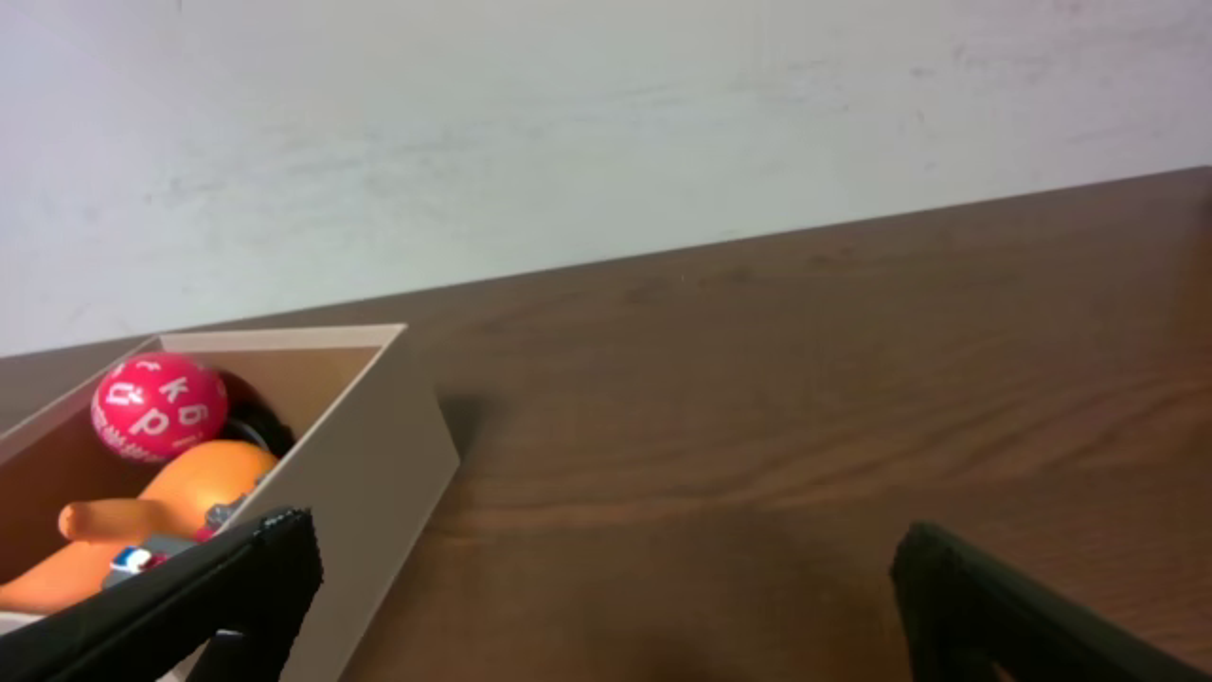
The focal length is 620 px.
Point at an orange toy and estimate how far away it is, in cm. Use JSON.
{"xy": [213, 474], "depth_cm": 32.3}
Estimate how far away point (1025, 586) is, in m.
0.071
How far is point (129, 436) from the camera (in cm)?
33.1
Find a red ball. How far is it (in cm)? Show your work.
Position in the image: (161, 394)
Endpoints: (159, 353), (159, 461)
Apparent size = 461 - 353 = 108 px
Actual size ≈ 6.1 cm
Distance from the camera = focal length · actual size / apparent size = 620 · 6.1 / 108 = 35.0 cm
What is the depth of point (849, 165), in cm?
57.6
